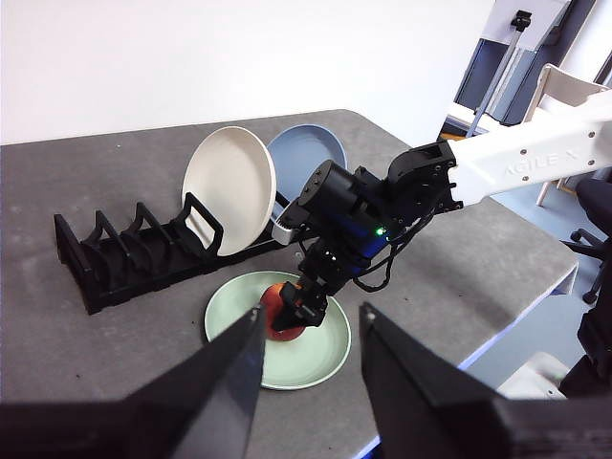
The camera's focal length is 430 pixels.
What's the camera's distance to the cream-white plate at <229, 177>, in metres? Roughly 0.697 metres
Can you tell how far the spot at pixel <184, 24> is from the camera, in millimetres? Roughly 870 millimetres
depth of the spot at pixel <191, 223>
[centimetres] Roughly 71.8 centimetres
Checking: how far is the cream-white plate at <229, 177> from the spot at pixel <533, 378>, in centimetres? Roughly 55.2 centimetres
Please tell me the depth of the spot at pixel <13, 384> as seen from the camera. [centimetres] Roughly 46.8 centimetres
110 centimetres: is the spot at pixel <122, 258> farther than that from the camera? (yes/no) No
